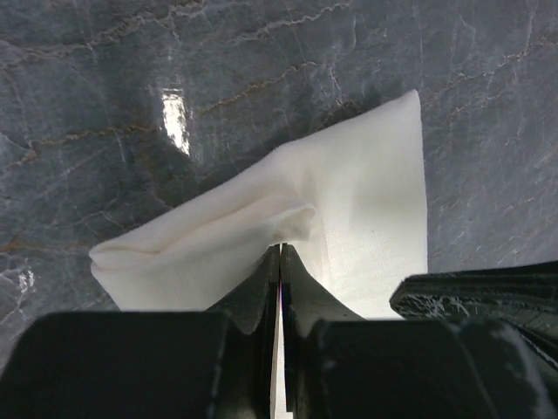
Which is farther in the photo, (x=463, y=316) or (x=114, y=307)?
(x=114, y=307)

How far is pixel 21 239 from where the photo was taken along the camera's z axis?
11.3 cm

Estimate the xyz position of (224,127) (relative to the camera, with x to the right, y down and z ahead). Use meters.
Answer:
(-0.023, -0.032, 0.133)

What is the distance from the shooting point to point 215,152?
0.444ft

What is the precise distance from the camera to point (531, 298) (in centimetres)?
10.6

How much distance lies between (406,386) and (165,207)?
12.0 cm

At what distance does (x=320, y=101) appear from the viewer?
15.0 cm

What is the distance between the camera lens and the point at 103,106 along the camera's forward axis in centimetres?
11.0

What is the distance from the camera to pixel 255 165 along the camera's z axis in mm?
145

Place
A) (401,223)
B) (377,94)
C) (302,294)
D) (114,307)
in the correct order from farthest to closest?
(401,223) > (377,94) > (114,307) > (302,294)

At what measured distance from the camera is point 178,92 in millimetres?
120

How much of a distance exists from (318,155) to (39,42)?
104 mm

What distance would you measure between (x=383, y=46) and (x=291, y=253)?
0.103 metres

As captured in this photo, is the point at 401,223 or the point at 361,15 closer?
the point at 361,15

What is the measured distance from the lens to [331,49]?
0.143m

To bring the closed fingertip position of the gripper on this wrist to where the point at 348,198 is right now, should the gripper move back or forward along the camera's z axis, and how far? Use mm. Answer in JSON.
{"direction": "forward", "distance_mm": 21}

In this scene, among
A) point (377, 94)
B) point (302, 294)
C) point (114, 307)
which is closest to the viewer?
point (302, 294)

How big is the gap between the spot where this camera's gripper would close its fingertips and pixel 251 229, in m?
0.021

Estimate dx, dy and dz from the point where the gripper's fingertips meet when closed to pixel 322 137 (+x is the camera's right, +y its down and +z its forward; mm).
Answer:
(19, -51, 2)

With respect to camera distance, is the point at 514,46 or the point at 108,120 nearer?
the point at 108,120

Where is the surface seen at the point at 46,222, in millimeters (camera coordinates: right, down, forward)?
(-81, 4, 115)

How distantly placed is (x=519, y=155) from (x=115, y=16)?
0.917 feet

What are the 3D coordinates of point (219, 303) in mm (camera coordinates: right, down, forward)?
(-16, 23, 86)

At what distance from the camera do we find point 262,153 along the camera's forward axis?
0.480ft

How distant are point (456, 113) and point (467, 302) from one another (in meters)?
0.129

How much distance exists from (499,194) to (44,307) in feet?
0.979

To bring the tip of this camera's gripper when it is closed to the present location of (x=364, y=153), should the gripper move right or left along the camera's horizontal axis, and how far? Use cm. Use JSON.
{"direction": "right", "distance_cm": 4.0}
